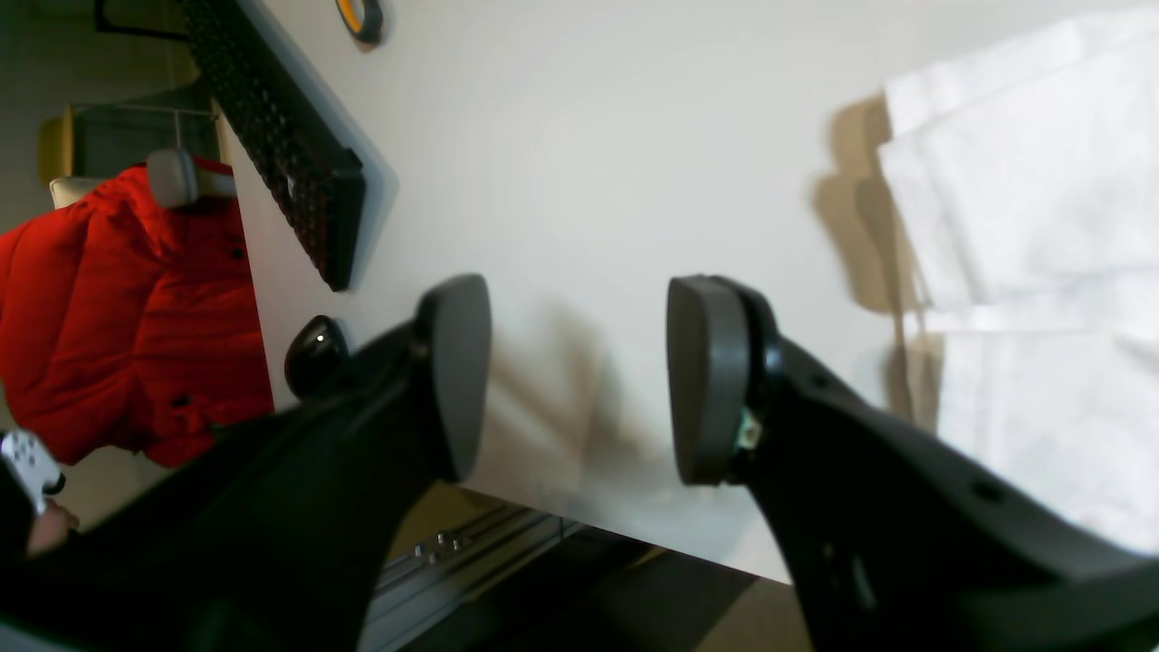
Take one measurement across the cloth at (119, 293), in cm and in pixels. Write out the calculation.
Physical size ≈ 53.1 cm
Opposite edges: (101, 184), (148, 456)
Size in pixels = √((148 - 101)² + (456 - 184)²) = 276 px
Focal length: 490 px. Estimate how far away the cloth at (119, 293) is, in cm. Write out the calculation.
Depth = focal length × physical size / size in pixels = 490 × 53.1 / 276 = 94.3 cm
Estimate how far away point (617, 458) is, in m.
0.274
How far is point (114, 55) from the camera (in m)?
2.260
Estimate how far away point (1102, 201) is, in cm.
13.7
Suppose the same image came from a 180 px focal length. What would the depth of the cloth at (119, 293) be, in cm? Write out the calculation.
Depth = focal length × physical size / size in pixels = 180 × 53.1 / 276 = 34.6 cm
